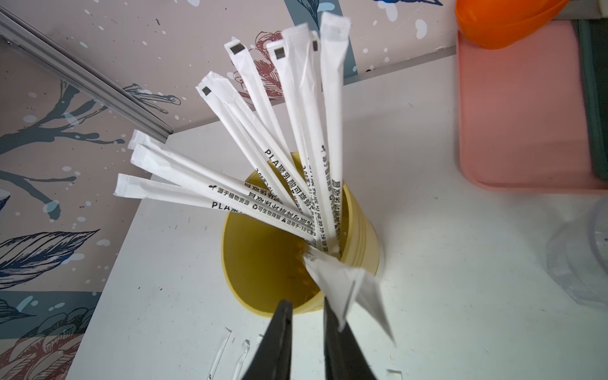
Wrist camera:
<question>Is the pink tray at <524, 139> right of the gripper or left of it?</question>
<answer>Right, I think.</answer>
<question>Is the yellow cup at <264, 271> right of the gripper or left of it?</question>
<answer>Left, I think.</answer>
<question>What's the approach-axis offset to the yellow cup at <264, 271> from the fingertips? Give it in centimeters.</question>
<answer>About 8 centimeters, forward only.</answer>
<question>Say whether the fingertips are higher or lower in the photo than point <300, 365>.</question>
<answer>The fingertips are higher in the photo.</answer>
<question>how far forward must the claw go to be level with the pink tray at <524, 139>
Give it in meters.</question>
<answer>0.18 meters from the fingertips.</answer>
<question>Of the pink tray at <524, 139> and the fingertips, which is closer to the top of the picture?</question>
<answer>The pink tray at <524, 139> is nearer the top of the picture than the fingertips.</answer>
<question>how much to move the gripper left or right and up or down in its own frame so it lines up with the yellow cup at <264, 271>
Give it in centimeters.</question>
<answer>Go 4 centimeters left and 6 centimeters down.</answer>
